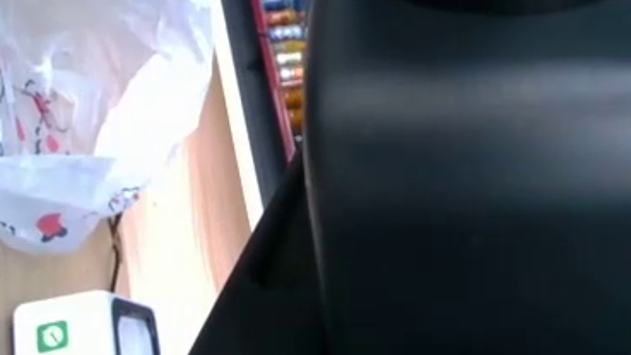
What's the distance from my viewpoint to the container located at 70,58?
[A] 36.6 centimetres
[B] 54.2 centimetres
B
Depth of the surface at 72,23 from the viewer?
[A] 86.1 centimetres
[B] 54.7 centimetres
B
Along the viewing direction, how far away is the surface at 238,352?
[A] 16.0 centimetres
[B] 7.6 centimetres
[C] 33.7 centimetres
B
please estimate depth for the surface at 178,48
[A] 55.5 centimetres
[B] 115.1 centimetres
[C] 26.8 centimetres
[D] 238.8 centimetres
A
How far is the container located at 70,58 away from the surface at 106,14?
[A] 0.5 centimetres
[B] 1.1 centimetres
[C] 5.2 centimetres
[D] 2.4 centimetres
C
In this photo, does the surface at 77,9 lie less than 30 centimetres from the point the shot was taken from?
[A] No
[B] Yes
A
